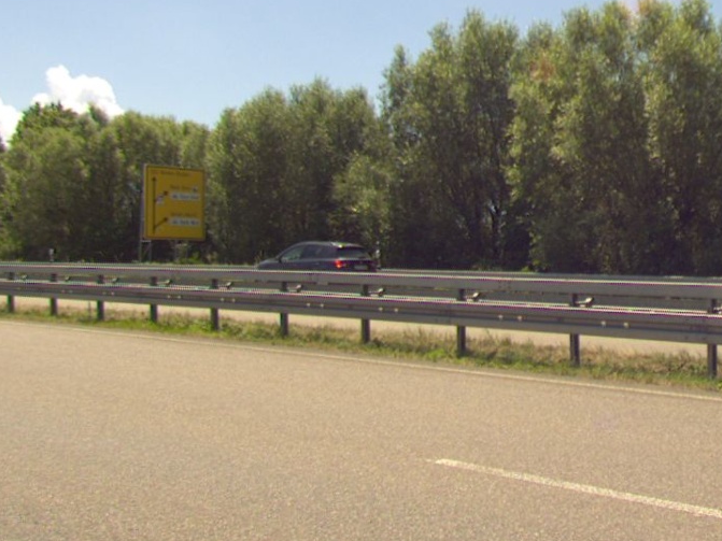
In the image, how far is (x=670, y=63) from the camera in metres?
30.4

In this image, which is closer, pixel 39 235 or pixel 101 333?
pixel 101 333

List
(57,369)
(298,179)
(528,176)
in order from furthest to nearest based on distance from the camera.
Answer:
1. (298,179)
2. (528,176)
3. (57,369)

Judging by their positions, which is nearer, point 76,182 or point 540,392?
point 540,392

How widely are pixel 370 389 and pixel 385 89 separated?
3353 cm

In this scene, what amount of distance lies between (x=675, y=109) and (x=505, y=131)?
33.1ft

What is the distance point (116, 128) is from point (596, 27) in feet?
130

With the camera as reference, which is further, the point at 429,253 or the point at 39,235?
the point at 39,235

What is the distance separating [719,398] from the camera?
9747 millimetres

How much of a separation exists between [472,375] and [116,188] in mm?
55043

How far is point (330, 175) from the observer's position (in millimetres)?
55639

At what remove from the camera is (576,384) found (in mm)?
11112

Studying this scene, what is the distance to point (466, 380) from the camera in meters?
11.7

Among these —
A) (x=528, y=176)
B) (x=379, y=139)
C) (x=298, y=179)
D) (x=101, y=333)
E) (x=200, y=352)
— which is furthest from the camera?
(x=298, y=179)

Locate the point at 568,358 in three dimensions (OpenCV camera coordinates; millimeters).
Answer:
(2649, 1099, 13532)

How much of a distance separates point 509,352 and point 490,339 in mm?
1175

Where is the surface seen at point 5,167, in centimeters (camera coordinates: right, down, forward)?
(-2263, -665, 7554)

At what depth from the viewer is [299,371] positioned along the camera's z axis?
12915 mm

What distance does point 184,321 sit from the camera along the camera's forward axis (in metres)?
21.3

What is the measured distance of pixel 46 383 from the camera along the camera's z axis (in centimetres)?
1247

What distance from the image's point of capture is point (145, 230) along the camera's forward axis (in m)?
62.1

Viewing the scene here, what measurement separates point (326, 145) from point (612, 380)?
131ft

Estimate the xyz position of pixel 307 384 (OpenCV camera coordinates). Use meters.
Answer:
(-0.52, 1.16, 11.64)
